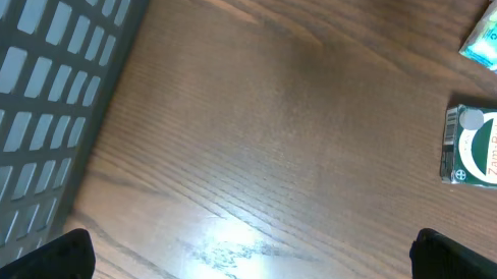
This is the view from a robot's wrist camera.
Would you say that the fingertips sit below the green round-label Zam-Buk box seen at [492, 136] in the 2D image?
Yes.

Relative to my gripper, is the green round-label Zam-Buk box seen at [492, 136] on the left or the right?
right

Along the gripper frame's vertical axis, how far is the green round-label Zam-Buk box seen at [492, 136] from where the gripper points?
Go 4.4 cm down.

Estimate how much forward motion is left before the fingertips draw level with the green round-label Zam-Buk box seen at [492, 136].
15.9 cm in the pointing direction.

